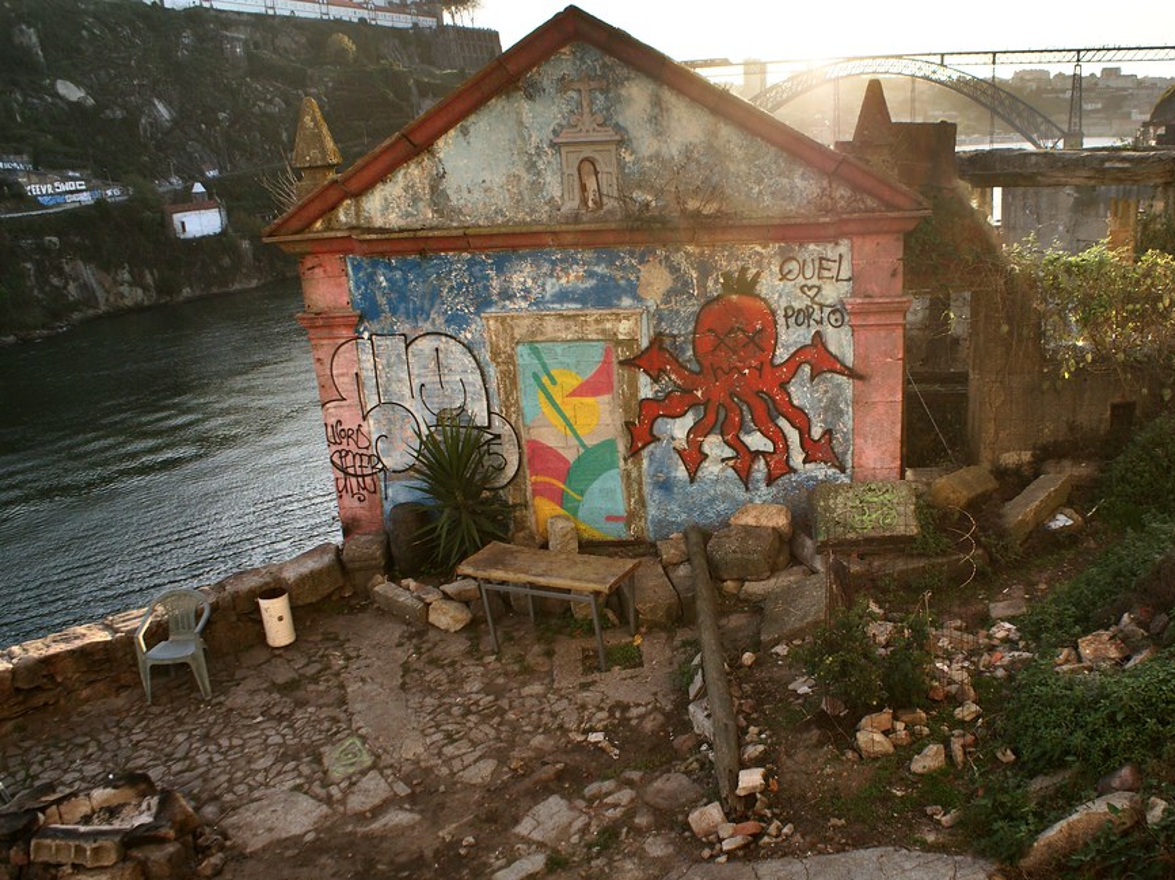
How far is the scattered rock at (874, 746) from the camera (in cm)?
626.6
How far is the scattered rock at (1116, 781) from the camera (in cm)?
518.4
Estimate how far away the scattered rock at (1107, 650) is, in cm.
684.0
